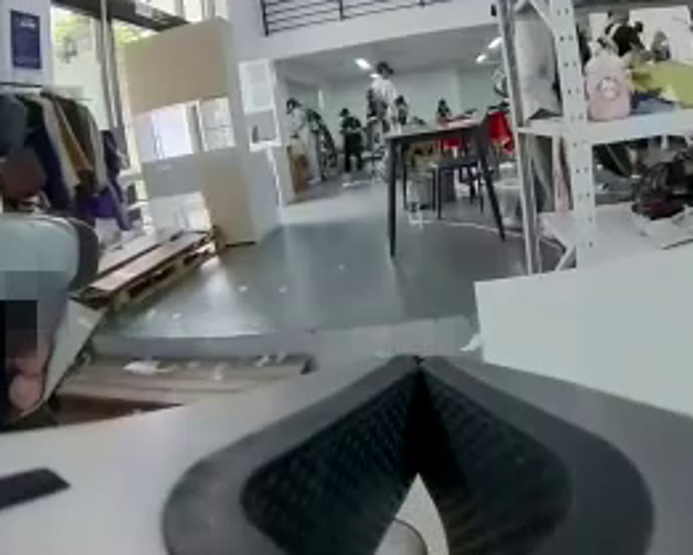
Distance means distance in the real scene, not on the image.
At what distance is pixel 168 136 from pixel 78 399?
2385 millimetres

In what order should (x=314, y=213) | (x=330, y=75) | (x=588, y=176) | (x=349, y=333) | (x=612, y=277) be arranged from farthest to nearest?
(x=330, y=75), (x=314, y=213), (x=349, y=333), (x=588, y=176), (x=612, y=277)

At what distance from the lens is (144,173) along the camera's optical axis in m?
3.412

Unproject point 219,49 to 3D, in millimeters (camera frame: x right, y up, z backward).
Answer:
(-1118, 1795, -2901)

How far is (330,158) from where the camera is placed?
6.392 metres

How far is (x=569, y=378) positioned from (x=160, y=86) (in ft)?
11.994

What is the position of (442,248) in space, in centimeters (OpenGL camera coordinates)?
(58.2, 16.7, -241.9)

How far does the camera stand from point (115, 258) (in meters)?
2.725

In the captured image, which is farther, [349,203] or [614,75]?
[349,203]

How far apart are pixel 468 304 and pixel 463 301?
0.040 meters

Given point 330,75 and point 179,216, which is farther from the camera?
point 330,75

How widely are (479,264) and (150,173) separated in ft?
9.578

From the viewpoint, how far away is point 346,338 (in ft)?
5.753

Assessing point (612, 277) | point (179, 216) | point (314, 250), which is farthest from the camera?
point (179, 216)

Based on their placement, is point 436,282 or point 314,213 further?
point 314,213

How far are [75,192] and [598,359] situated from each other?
3327 millimetres

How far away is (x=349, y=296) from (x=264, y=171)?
6.798 feet

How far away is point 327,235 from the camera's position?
3237mm

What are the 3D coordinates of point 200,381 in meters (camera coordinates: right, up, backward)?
(-0.611, -0.447, -1.733)

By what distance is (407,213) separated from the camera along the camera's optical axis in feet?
10.970

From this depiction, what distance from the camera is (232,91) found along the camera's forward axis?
3084 millimetres

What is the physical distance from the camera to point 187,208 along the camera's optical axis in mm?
3447

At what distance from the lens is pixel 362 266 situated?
7.891ft
